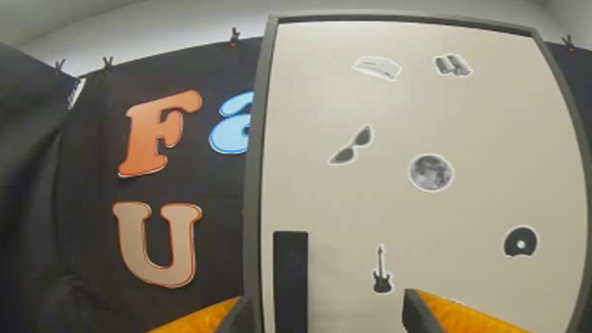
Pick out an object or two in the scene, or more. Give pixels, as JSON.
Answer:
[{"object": "pale flat cabinet door", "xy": [420, 216]}]

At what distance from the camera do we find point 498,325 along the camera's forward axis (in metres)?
0.08

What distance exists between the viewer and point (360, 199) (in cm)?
29.5

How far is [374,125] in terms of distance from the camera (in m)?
0.31

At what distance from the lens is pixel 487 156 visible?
0.29 metres

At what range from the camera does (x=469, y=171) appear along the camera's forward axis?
28.6 centimetres

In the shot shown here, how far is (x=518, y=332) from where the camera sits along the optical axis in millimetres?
73

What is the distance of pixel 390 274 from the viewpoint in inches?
10.64

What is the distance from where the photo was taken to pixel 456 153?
29.4 cm

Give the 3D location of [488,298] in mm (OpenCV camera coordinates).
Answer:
(187, 146, 247)

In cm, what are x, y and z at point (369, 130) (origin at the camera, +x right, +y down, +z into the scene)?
(7.3, -4.2, 31.3)
